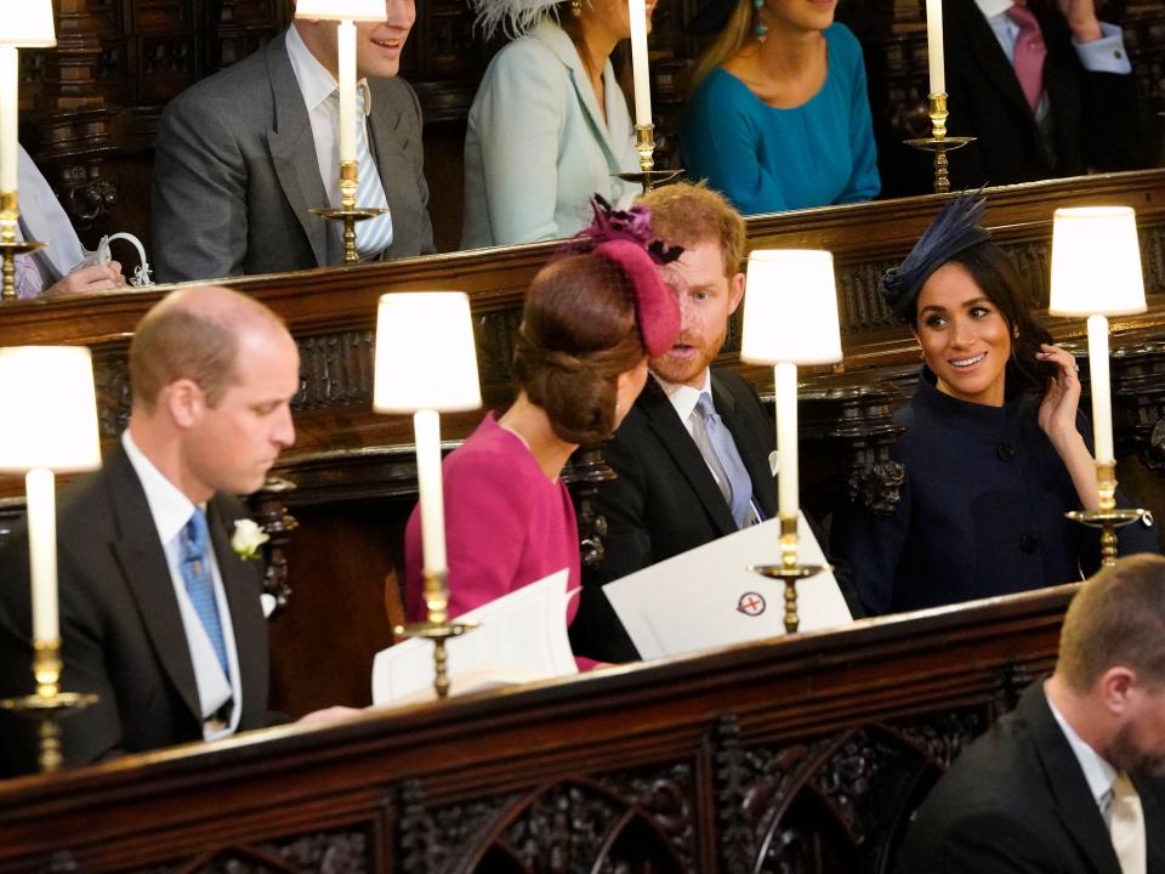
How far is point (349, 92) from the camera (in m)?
8.656
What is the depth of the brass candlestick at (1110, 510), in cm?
781.2
